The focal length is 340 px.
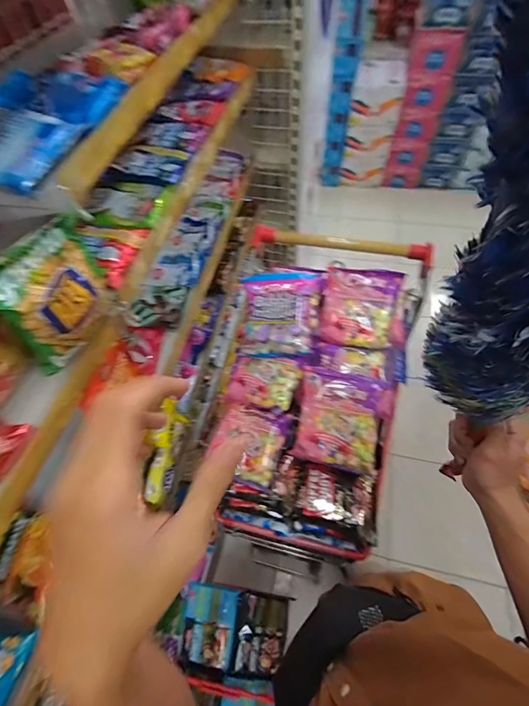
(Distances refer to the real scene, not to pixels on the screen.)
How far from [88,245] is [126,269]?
73mm

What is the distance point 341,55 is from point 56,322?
7.896ft

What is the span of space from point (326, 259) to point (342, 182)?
156.5 cm

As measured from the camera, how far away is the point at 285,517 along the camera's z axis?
64.9 cm

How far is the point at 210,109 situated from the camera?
0.835 m

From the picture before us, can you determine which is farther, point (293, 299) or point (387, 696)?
point (293, 299)

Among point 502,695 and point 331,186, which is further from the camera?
point 331,186

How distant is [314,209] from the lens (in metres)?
1.563

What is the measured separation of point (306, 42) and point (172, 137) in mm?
550

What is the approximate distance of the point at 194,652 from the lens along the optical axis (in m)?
0.896

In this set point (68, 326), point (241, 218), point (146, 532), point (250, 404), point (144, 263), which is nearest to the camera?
point (146, 532)

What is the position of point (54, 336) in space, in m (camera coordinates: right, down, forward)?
(-0.250, -0.020, 0.408)

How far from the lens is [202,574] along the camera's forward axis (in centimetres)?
112.1

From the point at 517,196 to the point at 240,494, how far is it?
612mm

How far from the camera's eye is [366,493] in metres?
0.645

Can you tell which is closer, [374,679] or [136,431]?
[136,431]

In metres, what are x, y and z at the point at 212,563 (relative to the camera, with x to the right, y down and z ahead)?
(-0.186, 0.754, 1.215)

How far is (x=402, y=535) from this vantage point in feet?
4.305

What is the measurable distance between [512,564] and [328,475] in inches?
12.72

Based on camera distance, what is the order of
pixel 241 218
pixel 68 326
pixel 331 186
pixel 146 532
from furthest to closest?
pixel 331 186 → pixel 241 218 → pixel 68 326 → pixel 146 532

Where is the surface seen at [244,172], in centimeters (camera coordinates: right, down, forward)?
(-6.7, -58.4, 113.3)

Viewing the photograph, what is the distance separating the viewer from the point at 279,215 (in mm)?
1331

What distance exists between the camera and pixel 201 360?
3.093 ft
